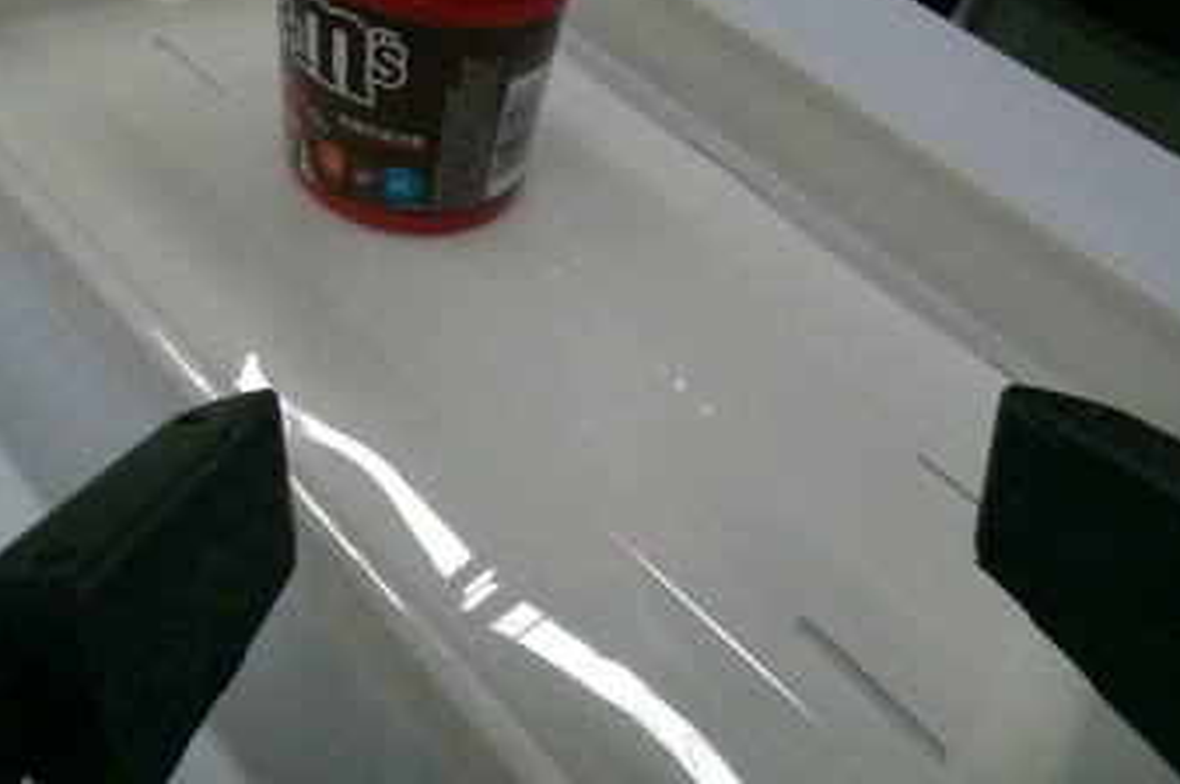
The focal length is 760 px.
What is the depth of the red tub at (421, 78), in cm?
17.6
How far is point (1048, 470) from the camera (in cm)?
7.9
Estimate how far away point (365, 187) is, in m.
0.184
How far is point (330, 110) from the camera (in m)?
0.171
